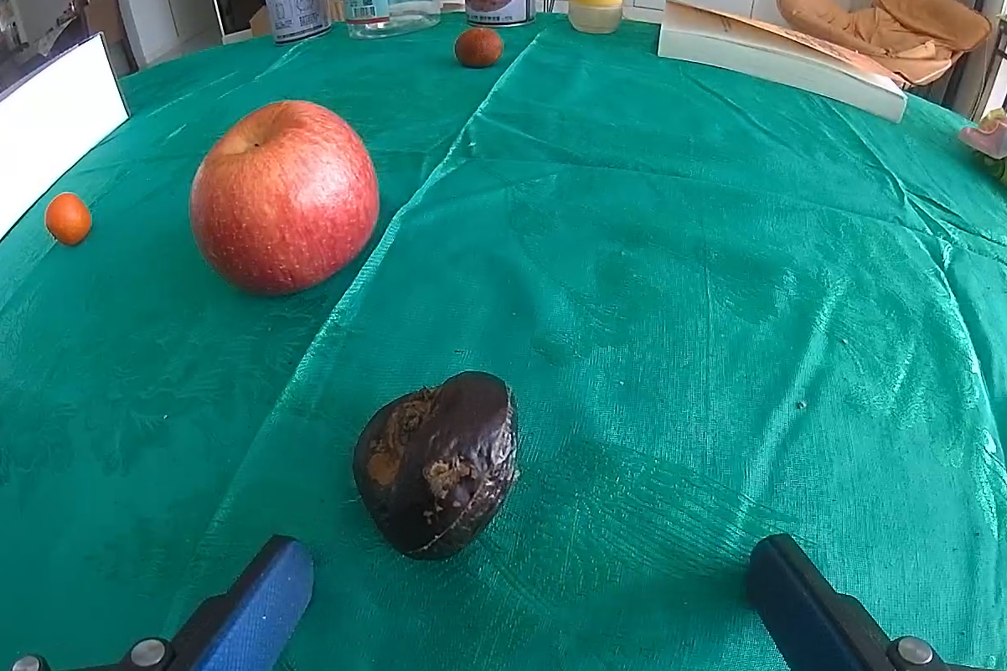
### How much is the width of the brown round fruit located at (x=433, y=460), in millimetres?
Just about 36 millimetres.

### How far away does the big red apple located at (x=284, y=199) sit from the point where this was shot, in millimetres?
About 132 millimetres from the camera.

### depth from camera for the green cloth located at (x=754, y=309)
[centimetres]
Its depth is about 16.0 centimetres.

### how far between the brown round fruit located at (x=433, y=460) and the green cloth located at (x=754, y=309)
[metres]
The distance is about 0.120 metres.

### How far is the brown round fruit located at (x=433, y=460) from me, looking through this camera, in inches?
3.8 inches from the camera.

